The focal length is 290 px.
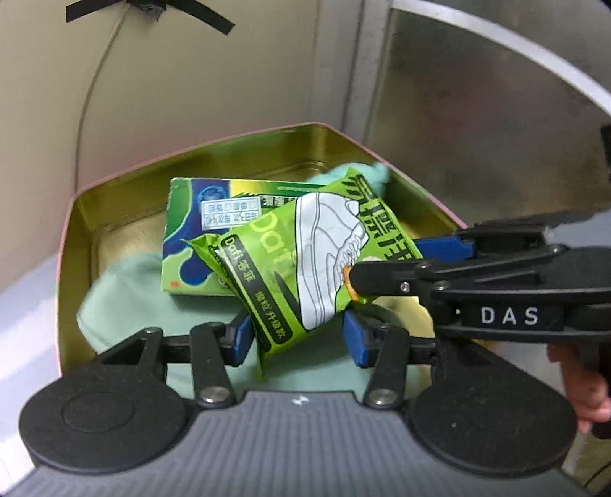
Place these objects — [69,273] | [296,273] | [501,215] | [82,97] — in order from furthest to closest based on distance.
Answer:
[501,215], [82,97], [69,273], [296,273]

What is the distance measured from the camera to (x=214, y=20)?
0.245 m

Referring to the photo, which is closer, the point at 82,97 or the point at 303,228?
the point at 303,228

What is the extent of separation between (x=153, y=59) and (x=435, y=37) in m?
0.361

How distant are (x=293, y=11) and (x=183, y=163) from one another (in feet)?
0.883

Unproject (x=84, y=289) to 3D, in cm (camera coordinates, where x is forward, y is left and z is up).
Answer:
(19.9, 19.1, -3.7)

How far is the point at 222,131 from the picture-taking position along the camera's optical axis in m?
0.359

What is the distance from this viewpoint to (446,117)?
344 mm

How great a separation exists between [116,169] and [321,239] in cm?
27.2

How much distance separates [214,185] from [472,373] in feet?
0.579

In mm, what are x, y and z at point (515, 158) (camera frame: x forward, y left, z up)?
(293, -293, 121)

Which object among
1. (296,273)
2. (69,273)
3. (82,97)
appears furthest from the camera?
(82,97)

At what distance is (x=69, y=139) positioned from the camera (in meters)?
0.211

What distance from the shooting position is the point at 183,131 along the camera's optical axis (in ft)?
1.038

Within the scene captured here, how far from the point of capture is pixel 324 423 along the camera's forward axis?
5.2 centimetres

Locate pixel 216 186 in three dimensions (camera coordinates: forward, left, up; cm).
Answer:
(18.3, 5.6, 4.1)

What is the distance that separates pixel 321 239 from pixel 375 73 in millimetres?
365

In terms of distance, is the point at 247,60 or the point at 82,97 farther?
the point at 247,60

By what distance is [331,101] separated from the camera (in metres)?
0.429

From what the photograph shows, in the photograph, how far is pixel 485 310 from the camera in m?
0.077

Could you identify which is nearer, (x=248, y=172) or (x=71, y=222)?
(x=71, y=222)

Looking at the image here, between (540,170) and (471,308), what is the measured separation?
34.8 centimetres

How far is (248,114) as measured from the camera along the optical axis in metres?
0.372
